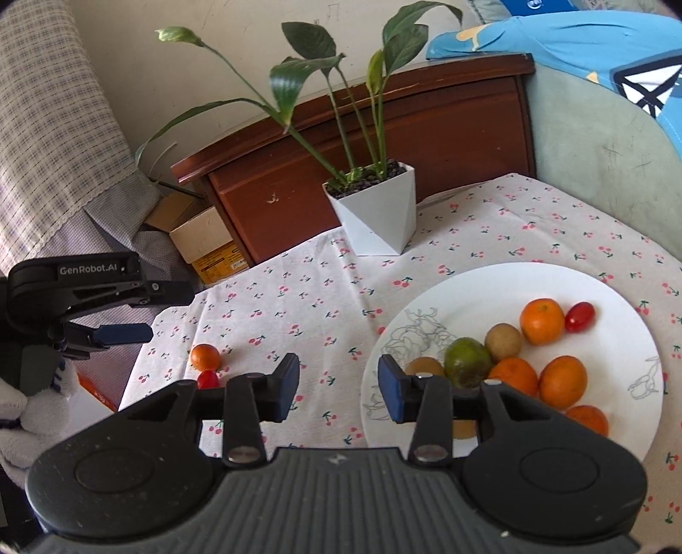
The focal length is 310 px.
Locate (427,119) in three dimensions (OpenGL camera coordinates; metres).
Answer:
(0.114, 0.208, -0.347)

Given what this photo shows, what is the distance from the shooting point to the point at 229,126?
2.224ft

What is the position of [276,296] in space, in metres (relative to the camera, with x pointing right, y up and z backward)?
(-0.068, -0.012, -0.358)

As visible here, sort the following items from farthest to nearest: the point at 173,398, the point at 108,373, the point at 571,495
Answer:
the point at 108,373 > the point at 173,398 > the point at 571,495

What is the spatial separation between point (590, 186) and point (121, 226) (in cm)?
71.1

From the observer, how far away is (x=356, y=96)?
30.9 centimetres

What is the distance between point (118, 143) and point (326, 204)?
46.2 cm

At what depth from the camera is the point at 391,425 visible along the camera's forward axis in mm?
177

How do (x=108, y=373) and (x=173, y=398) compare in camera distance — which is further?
(x=108, y=373)

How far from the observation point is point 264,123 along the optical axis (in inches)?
12.34

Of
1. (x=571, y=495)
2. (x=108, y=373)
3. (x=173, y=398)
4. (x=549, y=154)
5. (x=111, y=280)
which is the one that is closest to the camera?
(x=571, y=495)

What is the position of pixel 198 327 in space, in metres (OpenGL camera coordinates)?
(-0.167, -0.050, -0.360)

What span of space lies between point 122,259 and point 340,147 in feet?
0.932

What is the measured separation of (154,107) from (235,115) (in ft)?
0.734

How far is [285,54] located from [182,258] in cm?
52.0

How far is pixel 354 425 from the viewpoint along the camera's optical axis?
197 mm

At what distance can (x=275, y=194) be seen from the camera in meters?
0.379

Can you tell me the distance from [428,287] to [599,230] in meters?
0.198

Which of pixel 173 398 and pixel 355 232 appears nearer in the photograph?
pixel 173 398

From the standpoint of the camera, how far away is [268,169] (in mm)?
359

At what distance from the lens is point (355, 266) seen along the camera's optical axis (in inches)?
13.88

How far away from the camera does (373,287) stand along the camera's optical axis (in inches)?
11.96

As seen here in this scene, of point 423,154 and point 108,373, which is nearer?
point 423,154
